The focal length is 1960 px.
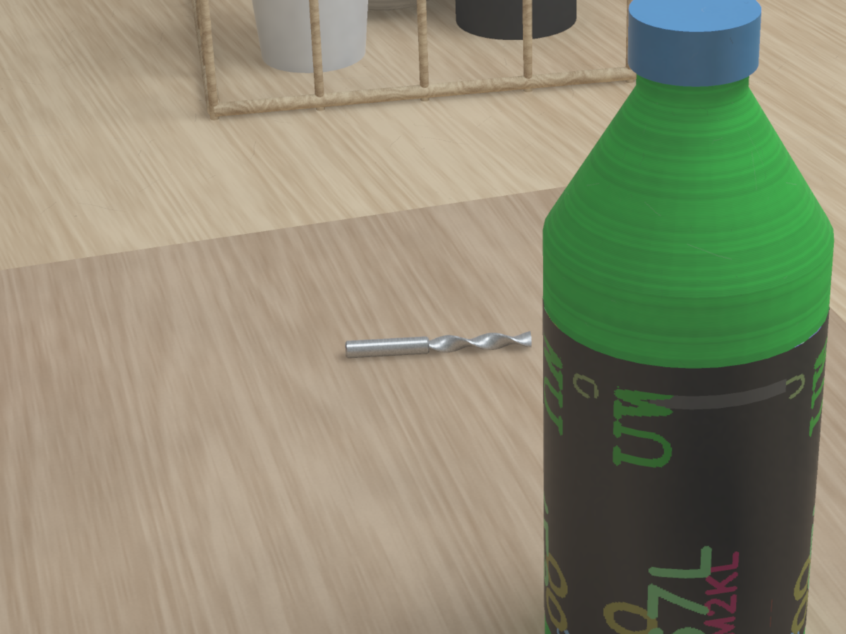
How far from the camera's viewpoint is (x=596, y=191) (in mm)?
457

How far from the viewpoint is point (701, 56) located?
43.7cm

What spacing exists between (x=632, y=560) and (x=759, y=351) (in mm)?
65

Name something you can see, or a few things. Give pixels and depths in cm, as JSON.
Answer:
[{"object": "bottle", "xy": [684, 349], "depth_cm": 45.0}]

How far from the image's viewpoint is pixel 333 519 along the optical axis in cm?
59.7

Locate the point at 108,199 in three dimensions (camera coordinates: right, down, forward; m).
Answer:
(-0.129, -0.048, 0.805)

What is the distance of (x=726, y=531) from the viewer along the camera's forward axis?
475mm

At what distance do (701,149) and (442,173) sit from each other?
37.7 cm

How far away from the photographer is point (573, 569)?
1.633ft

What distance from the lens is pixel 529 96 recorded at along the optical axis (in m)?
0.887

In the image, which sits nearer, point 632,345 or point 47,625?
point 632,345

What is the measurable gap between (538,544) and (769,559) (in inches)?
4.33

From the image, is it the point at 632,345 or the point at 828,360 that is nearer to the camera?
the point at 632,345

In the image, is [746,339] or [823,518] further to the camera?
[823,518]

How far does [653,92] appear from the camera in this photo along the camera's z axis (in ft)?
1.470

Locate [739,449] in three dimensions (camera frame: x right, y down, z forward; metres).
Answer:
(0.075, 0.031, 0.464)

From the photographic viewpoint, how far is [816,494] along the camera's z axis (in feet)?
1.970

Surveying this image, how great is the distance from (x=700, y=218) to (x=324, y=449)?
0.220 metres
